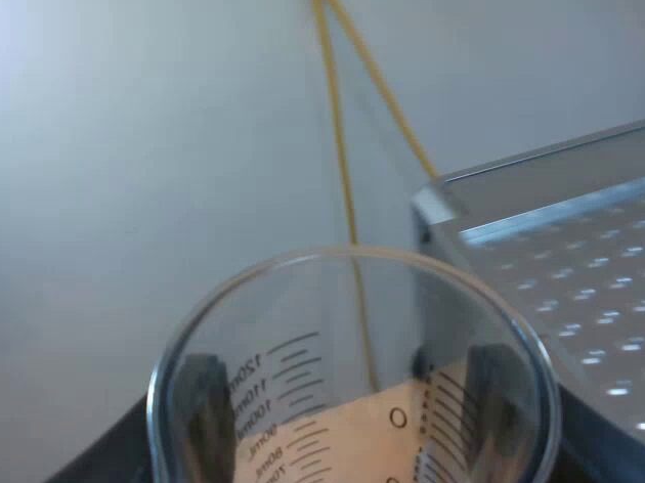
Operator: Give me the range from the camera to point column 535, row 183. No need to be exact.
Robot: Around 36 cm
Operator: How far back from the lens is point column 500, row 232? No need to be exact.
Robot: Around 33 cm
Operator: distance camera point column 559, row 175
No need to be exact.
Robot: Around 36 cm
